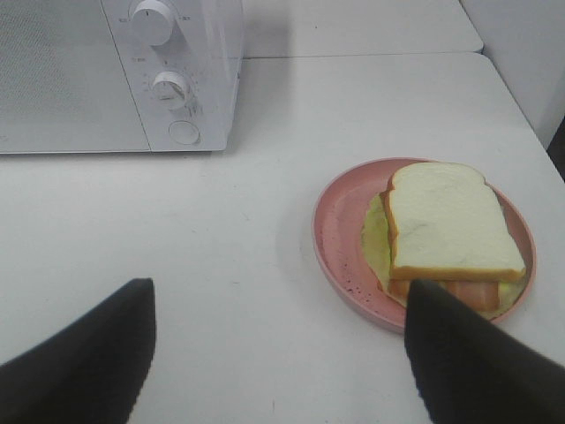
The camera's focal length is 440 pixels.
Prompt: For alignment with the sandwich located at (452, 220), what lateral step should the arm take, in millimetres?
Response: right by 161 millimetres

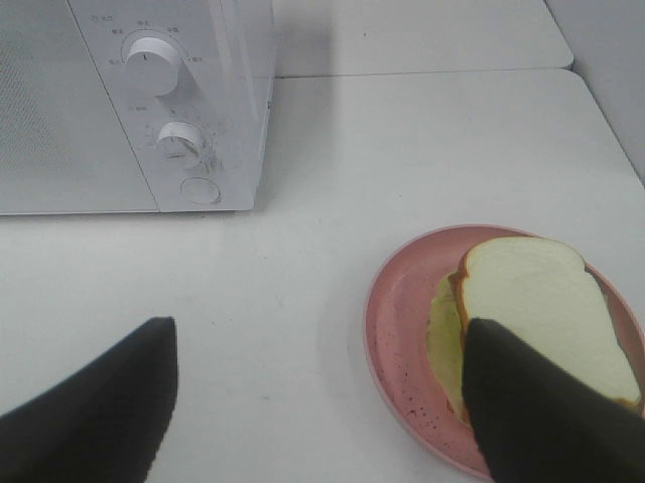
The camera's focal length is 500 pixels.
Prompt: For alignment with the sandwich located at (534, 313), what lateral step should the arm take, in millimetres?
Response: right by 157 millimetres

